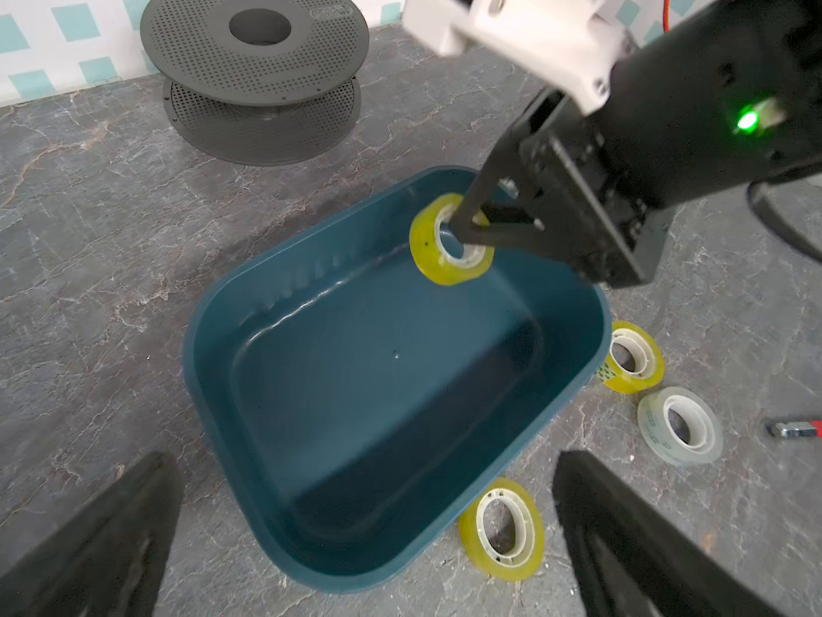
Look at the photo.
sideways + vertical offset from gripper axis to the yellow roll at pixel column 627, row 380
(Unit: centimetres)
Right by 19.2 cm, down by 11.7 cm.

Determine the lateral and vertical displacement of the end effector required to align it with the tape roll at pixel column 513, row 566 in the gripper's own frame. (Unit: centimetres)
Right by 8.5 cm, down by 15.4 cm.

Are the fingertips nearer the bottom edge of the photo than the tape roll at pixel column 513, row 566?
No.

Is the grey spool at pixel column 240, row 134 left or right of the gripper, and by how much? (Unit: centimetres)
Left by 11.3 cm.

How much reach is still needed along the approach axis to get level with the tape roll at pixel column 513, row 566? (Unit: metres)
0.058 m.

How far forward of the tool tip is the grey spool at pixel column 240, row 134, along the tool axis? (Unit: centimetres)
31.9 cm.

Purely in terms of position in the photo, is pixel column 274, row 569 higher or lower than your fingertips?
Lower.

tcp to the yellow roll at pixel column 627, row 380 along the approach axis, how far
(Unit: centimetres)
15.2 cm.

